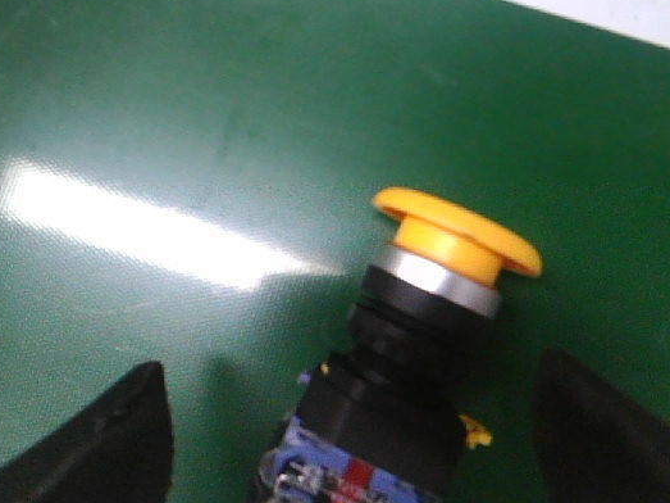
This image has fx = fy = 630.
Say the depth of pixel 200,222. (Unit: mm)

Depth: 162 millimetres.

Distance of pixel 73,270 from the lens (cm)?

Approximately 16.1 centimetres.

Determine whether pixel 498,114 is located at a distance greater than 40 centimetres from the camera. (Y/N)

N

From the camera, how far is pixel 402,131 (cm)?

Close to 16.3 centimetres.

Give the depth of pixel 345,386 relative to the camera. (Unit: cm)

Somewhere near 12.1 centimetres.

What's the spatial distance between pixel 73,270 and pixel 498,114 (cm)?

Roughly 11.5 centimetres in a straight line.

